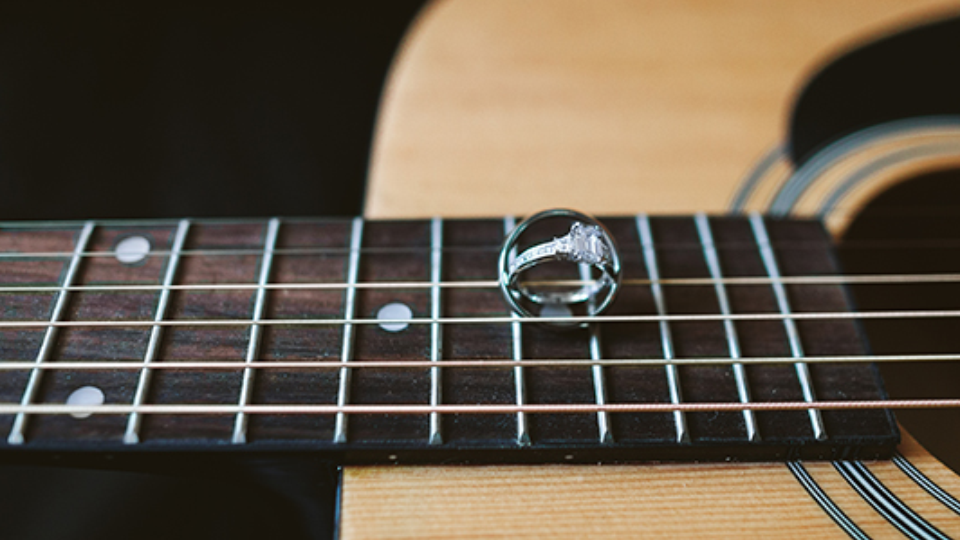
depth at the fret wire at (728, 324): 20.6 cm
